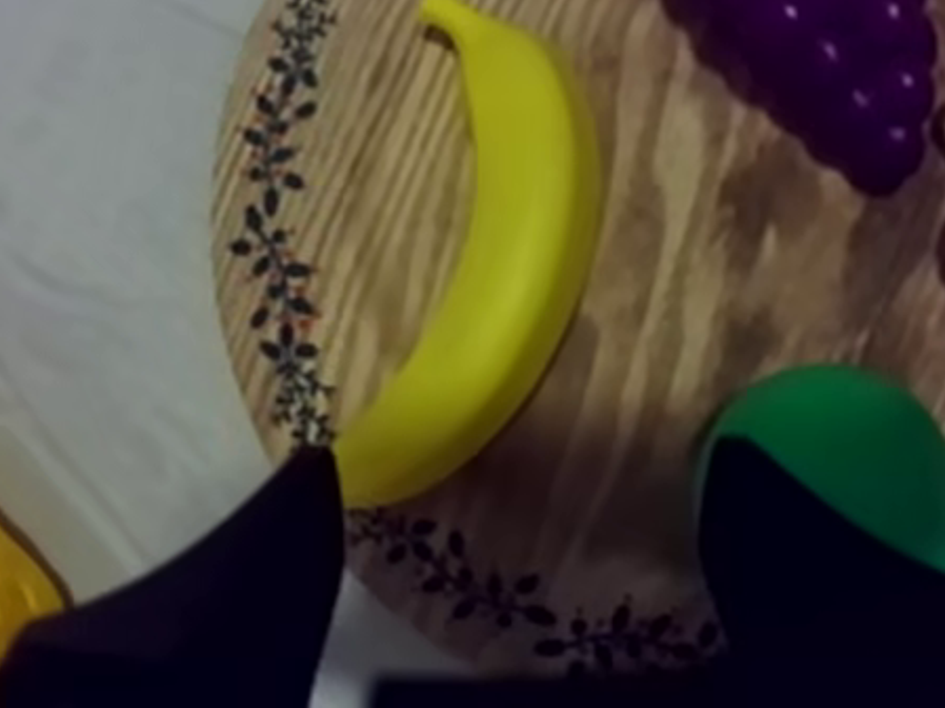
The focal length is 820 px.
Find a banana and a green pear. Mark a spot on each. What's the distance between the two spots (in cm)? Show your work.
Banana: pixel (489, 274), depth: about 21.4 cm
Green pear: pixel (855, 454), depth: about 16.7 cm
Gap across the image: about 9.2 cm
Depth gap = 21.4 - 16.7 = 4.7 cm
Distance = sqrt(gap across the image^2 + depth gap^2) = sqrt(9.2^2 + 4.7^2) = 10.3 cm
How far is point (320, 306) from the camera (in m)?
0.254
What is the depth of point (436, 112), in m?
0.257
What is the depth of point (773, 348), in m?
0.230
